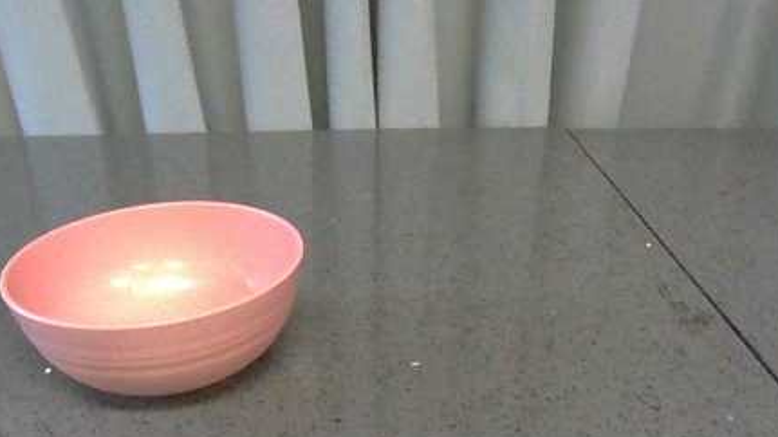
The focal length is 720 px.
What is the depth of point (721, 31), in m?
0.689
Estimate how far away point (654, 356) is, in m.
0.346
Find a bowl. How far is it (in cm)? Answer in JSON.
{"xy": [152, 297], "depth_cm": 39.0}
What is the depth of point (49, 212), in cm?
53.2
